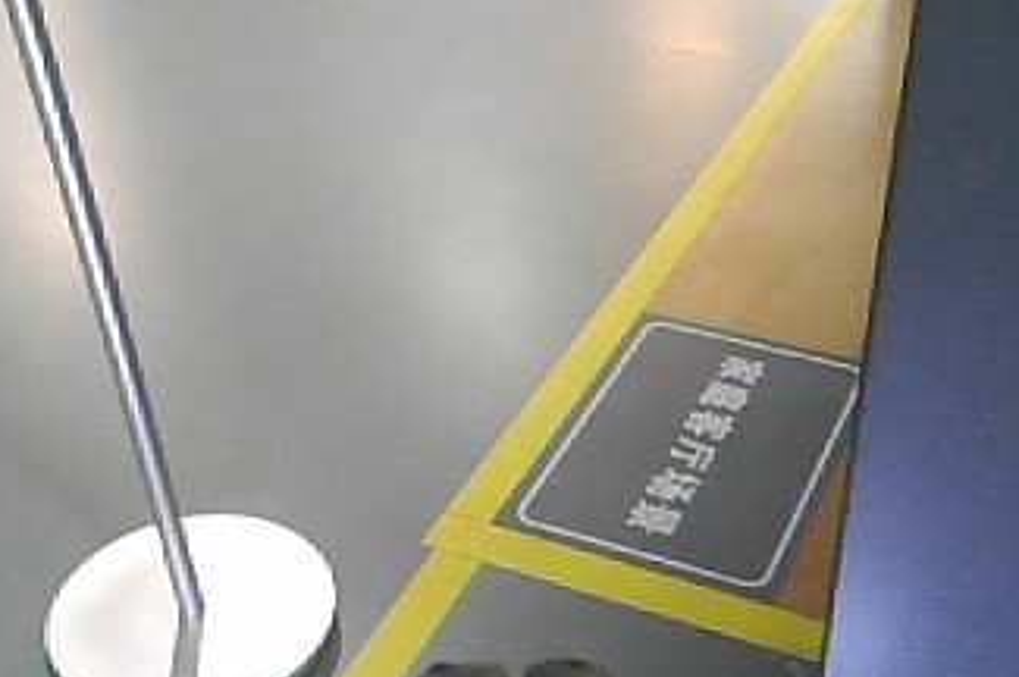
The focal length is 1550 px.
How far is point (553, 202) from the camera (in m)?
2.30
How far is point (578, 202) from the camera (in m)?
2.29
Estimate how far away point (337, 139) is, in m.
2.48
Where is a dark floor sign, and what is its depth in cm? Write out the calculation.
Position in the image: (691, 462)
Edge pixels: (574, 414), (815, 481)
Apparent size = √((815 - 574)² + (481 - 414)²) = 250 px
True size ≈ 29.6 cm
Distance from the camera = focal length · true size / apparent size = 1550 · 29.6 / 250 = 183.5 cm
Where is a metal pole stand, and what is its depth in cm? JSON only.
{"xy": [189, 619], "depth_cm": 150.3}
